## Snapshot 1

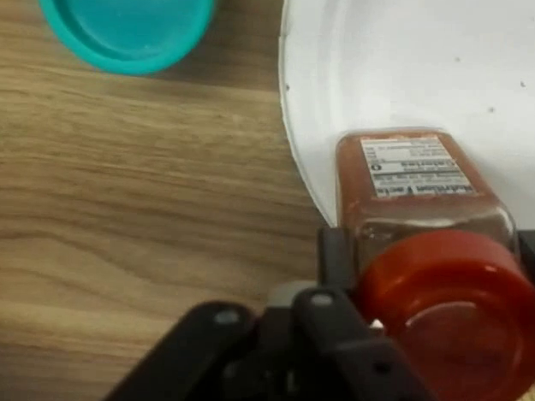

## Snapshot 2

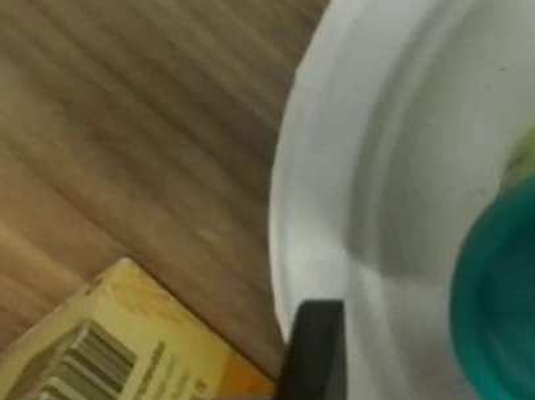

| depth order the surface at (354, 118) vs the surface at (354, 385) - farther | The surface at (354, 385) |
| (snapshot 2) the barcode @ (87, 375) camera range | 19.5 cm |
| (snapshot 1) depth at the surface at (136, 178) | 25.7 cm |
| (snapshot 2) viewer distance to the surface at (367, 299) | 20.7 cm |
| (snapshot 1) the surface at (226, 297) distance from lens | 27.1 cm |
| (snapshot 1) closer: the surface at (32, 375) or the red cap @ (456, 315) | The red cap @ (456, 315) |
